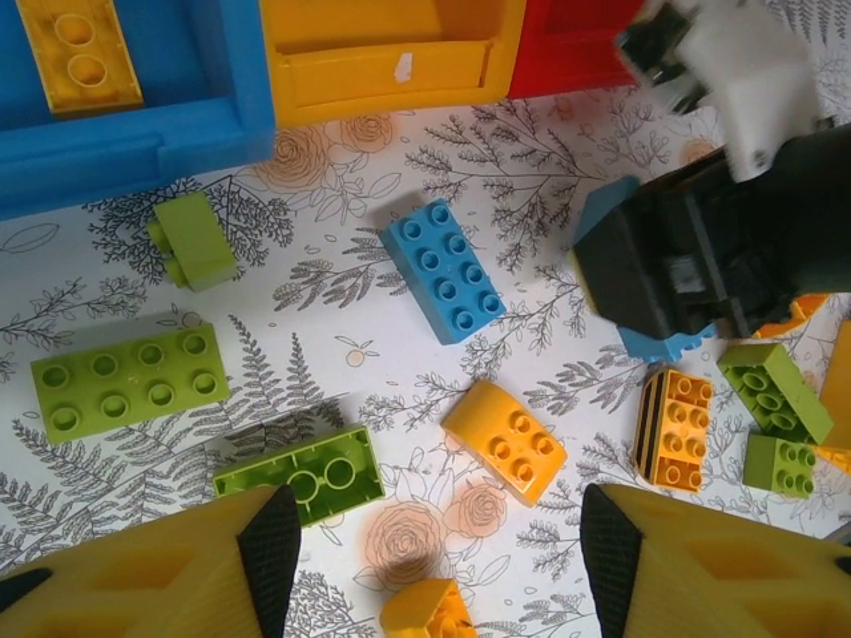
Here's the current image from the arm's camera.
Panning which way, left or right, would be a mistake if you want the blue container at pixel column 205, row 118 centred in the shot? Right
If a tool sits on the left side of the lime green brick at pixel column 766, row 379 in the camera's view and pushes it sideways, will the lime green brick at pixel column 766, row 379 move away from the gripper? Yes
